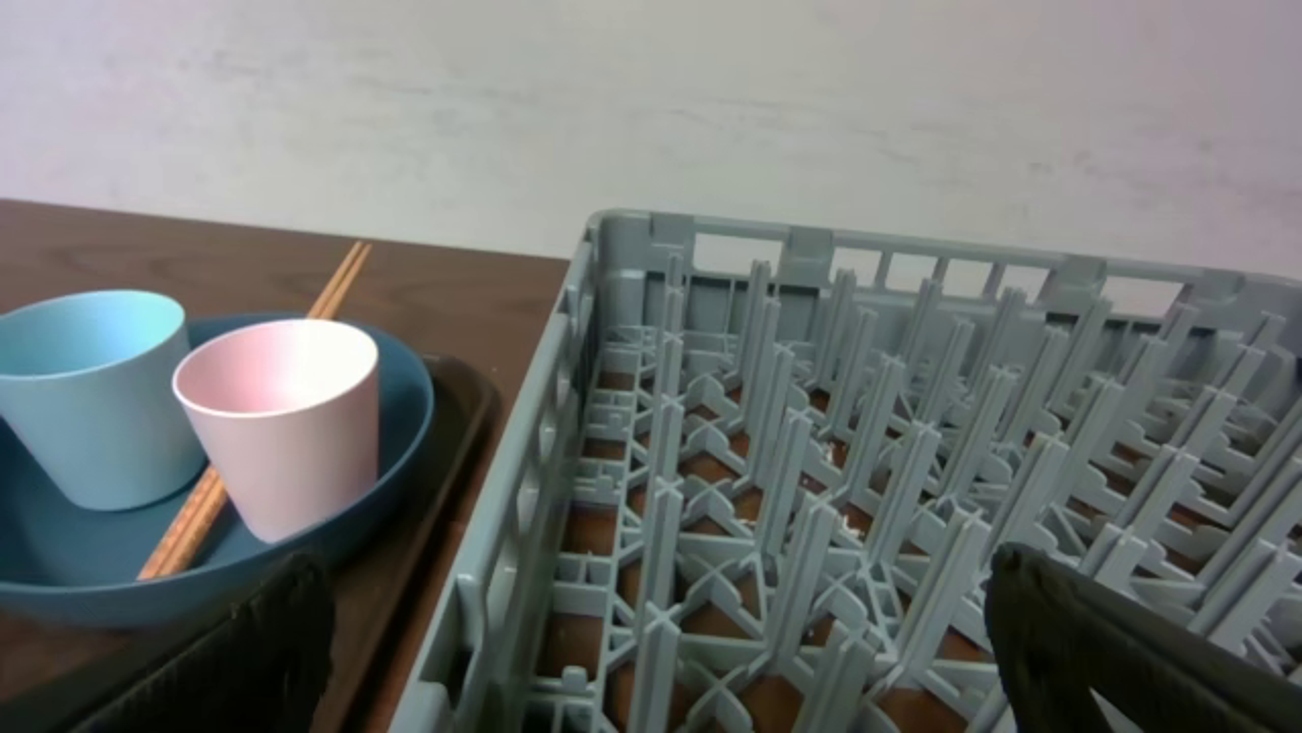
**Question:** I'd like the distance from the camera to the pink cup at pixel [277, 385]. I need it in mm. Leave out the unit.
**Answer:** 306

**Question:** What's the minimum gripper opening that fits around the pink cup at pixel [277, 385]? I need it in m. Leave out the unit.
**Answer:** 0.072

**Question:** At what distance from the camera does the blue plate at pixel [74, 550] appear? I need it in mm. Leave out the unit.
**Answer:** 285

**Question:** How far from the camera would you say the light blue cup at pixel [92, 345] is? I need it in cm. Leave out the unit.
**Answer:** 31.0

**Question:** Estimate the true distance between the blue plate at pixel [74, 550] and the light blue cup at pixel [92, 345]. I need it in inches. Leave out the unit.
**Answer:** 3.7

